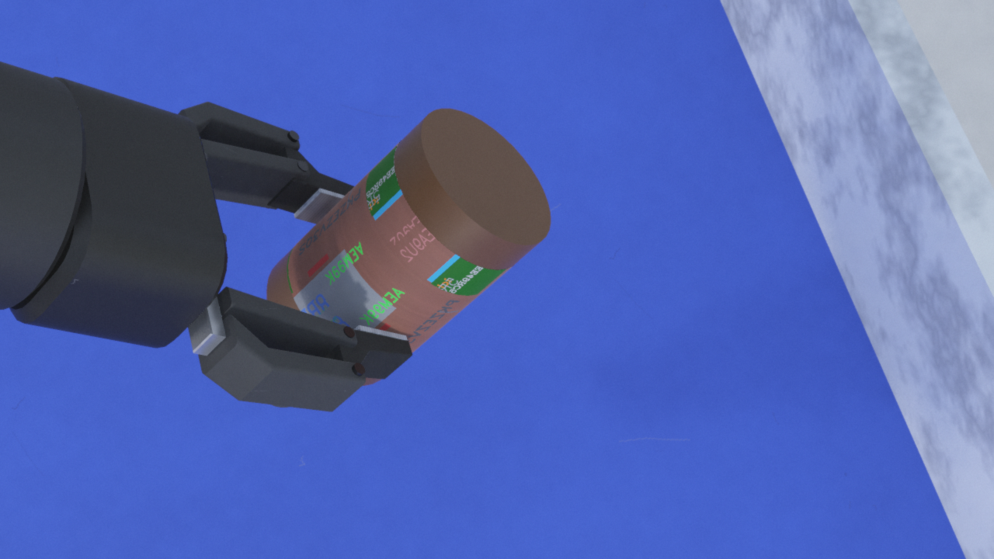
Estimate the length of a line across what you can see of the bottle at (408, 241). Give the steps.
Physical span ≈ 5.8 cm
Endpoints: (354, 186), (468, 303)
Span in the image = sqrt((468 - 354)^2 + (303 - 186)^2) = 163 px
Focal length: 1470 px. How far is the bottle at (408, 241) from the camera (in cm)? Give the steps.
Distance = focal length * physical span / span in the image = 1470 * 5.8 / 163 = 52.3 cm
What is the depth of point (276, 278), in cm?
54.6
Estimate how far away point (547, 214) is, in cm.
53.0
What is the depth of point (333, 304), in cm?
52.5
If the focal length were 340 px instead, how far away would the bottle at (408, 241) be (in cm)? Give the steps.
Distance = focal length * physical span / span in the image = 340 * 5.8 / 163 = 12.1 cm
